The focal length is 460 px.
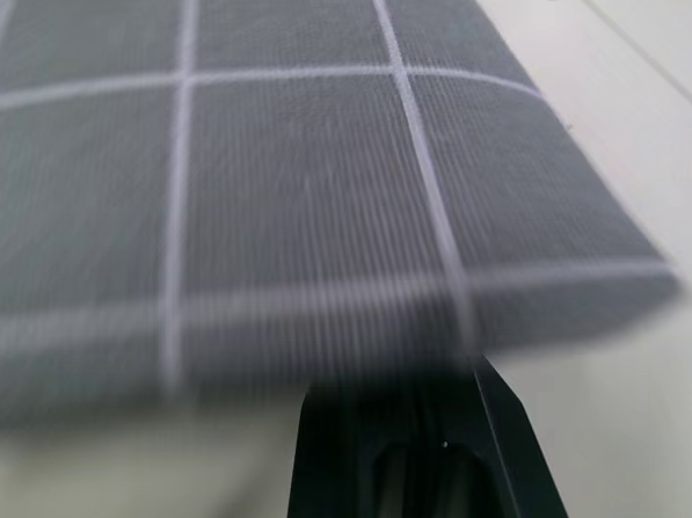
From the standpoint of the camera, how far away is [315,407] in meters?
0.064

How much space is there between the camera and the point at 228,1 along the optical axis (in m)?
0.083

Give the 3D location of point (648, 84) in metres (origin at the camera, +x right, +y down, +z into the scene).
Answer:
(0.117, -0.068, 0.177)

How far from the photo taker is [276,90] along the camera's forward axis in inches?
2.88

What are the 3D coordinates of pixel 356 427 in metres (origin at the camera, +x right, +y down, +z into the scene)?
(0.001, 0.023, 0.062)

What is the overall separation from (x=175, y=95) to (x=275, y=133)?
18mm

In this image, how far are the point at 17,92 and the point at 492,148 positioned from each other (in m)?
0.076

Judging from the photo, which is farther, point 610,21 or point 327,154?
point 610,21

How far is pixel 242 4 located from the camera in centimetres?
8.3

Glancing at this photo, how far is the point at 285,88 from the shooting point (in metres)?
0.073

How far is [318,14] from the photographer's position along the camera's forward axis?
0.278ft

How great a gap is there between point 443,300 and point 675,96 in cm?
17.8

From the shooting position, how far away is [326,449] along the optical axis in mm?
60

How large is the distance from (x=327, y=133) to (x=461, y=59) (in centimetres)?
3.5

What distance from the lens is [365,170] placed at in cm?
6.6

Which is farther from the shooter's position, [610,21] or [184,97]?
[610,21]

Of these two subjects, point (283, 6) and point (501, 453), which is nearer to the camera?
point (501, 453)
